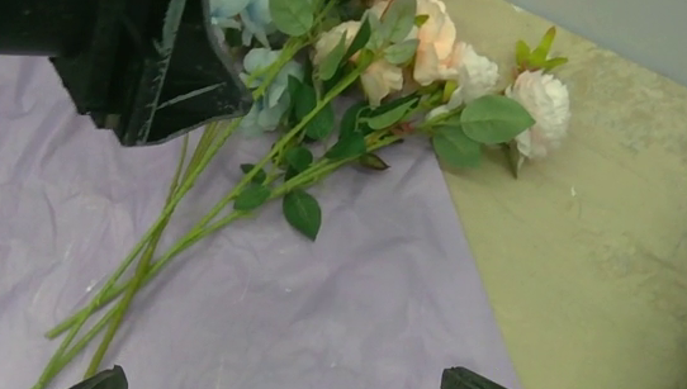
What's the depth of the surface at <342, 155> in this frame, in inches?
It's about 17.2 inches away.
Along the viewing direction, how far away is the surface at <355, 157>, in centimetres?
Roughly 43.7 centimetres from the viewpoint.
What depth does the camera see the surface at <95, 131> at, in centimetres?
The depth is 46.3 centimetres.
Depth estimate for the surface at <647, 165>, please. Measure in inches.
About 18.9 inches from the camera.
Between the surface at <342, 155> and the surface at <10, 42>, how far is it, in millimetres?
Around 265 millimetres.
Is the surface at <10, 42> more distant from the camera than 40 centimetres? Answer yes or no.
no
